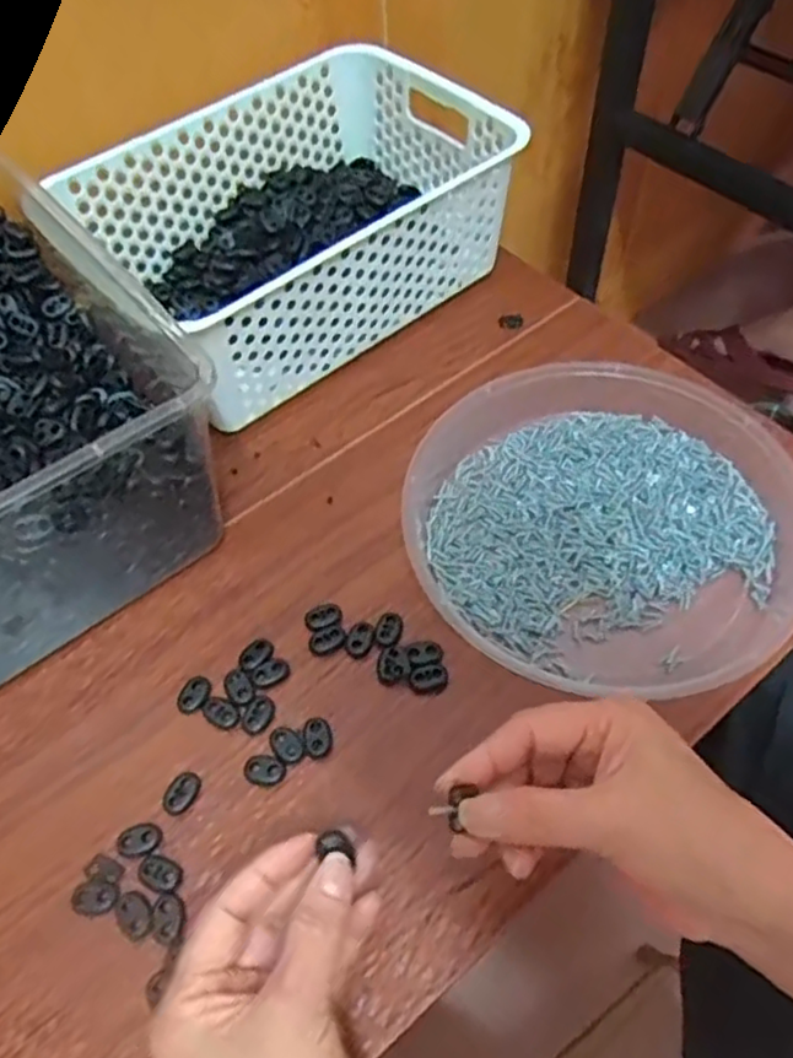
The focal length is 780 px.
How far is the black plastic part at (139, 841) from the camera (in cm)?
39.6
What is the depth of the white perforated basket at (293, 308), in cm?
58.5
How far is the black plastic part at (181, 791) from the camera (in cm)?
41.1
